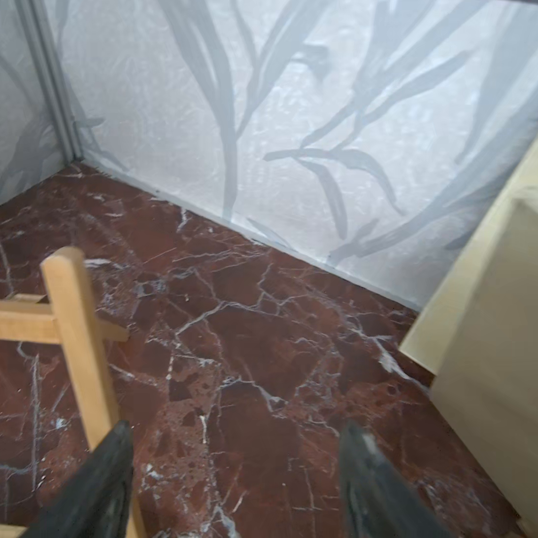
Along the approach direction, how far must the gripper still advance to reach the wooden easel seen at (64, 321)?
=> ~93 millimeters
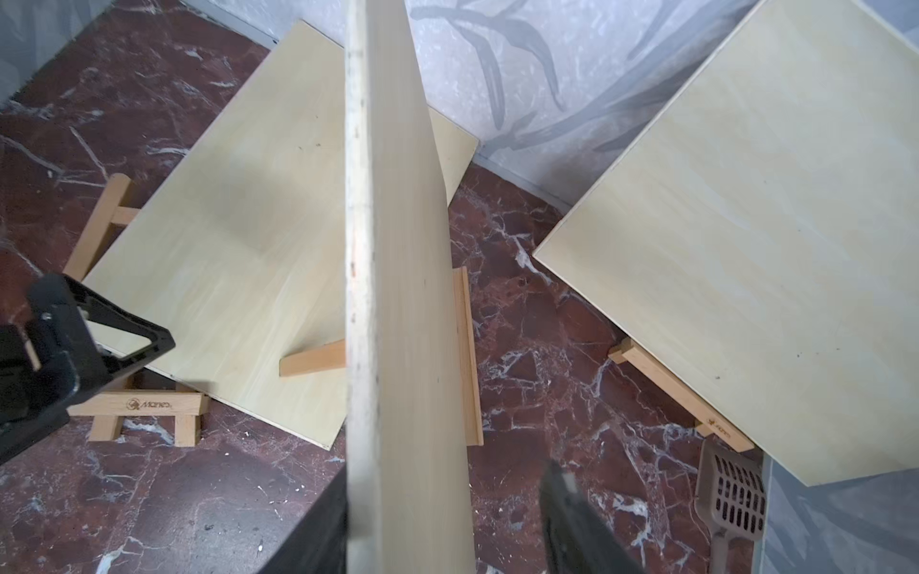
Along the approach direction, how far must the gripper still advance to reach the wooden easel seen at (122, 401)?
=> ~166 millimeters
